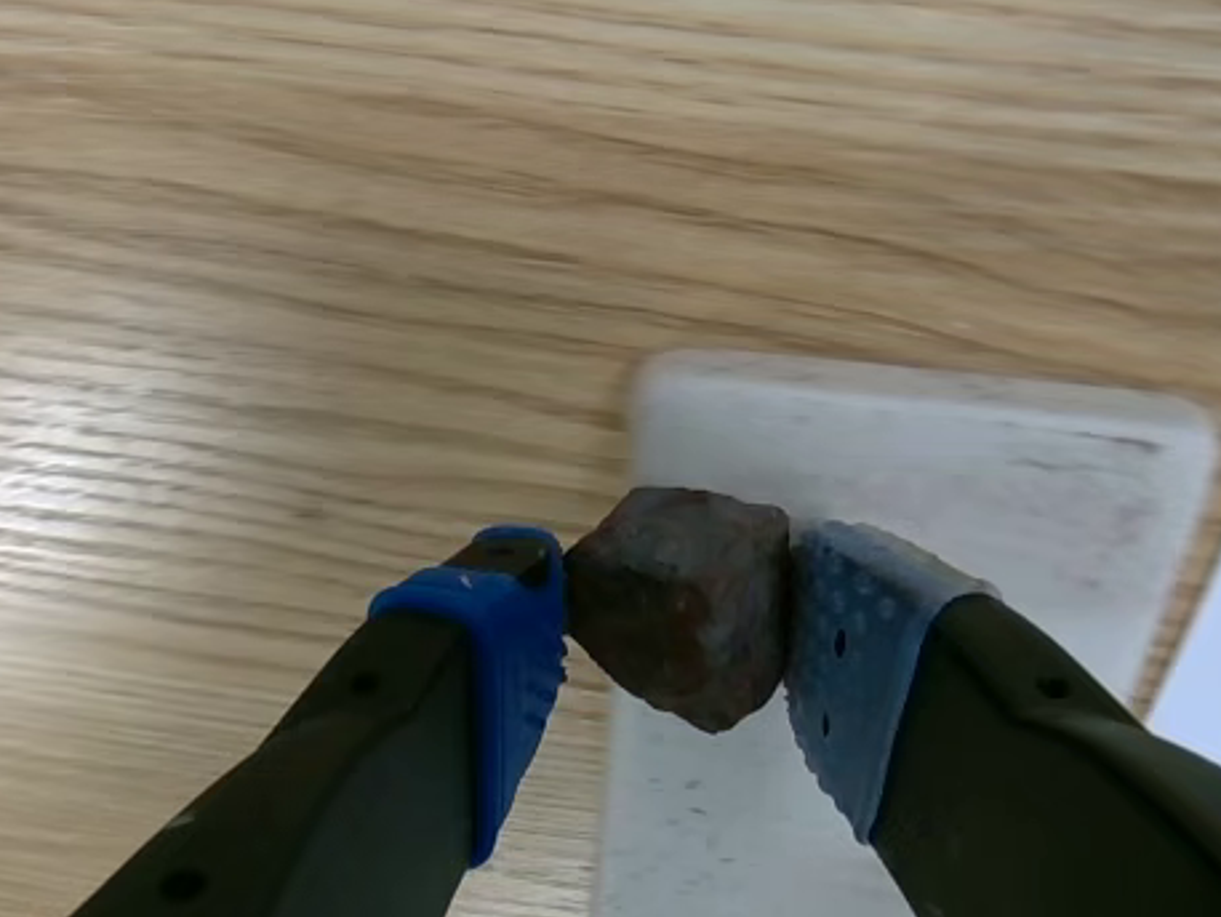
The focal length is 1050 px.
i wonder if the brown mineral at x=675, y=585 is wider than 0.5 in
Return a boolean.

true

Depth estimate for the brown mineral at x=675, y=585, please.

0.123 m

